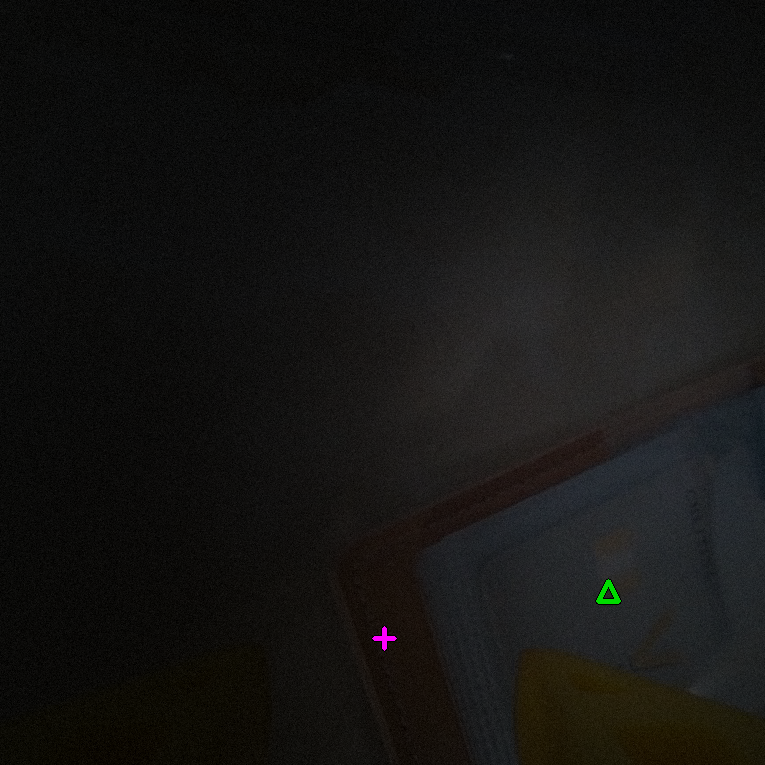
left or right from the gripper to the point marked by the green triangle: right
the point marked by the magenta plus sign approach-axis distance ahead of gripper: 15mm
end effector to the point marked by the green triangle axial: 28mm
